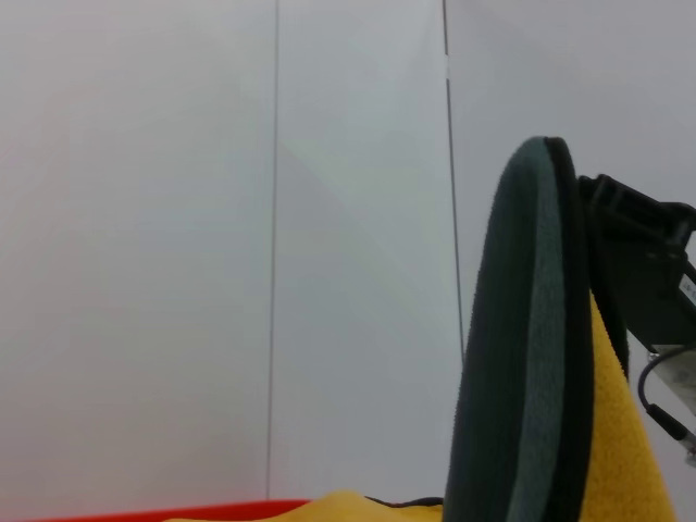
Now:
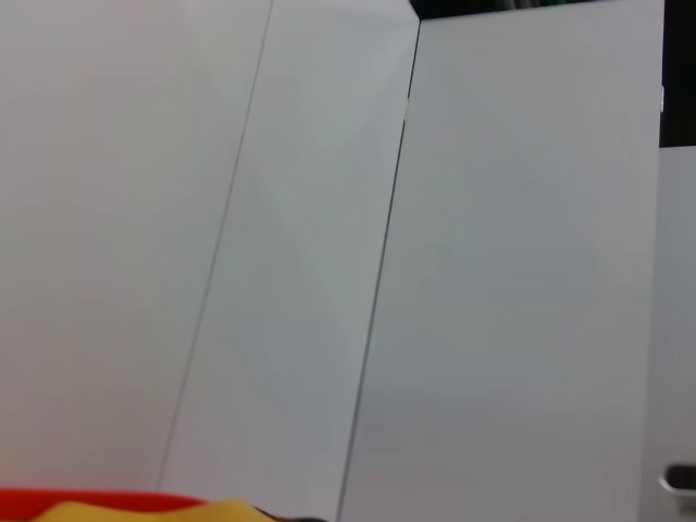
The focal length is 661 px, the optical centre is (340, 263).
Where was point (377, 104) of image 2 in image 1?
[415, 68]
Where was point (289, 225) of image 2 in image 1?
[345, 204]
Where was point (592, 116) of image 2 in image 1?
[648, 22]
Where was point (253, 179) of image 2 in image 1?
[296, 163]
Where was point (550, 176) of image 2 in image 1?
[617, 95]
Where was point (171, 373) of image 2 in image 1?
[250, 371]
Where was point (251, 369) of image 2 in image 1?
[335, 356]
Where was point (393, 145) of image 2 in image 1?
[440, 106]
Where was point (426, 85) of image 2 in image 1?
[463, 37]
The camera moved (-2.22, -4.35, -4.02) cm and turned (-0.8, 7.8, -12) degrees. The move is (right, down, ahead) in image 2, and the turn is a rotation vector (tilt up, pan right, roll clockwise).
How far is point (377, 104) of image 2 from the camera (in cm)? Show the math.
Match in image 1: (415, 68)
Lens distortion: small
Corrected for the turn = (415, 68) rotated by (0.8, -7.8, 12) degrees = (365, 70)
Disparity in y = 70 - 104 = -34 px
Pixels from centre = 70 - 263 = -193 px
Depth = (focal length × move down - pixels from centre × move ahead) / disparity = (661 × (-4.35) - (-193) × (-4.02)) / (-34) = (-2875.35 - 775.86) / (-34) = -3651.21 / (-34) = 107.4 cm
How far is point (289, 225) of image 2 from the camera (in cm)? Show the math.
Match in image 1: (345, 204)
Lens distortion: small
Corrected for the turn = (345, 204) rotated by (0.8, -7.8, 12) degrees = (268, 187)
Disparity in y = 187 - 225 = -38 px
Pixels from centre = 187 - 263 = -76 px
Depth = (focal length × move down - pixels from centre × move ahead) / disparity = (661 × (-4.35) - (-76) × (-4.02)) / (-38) = (-2875.35 - 305.52) / (-38) = -3180.87 / (-38) = 83.7 cm
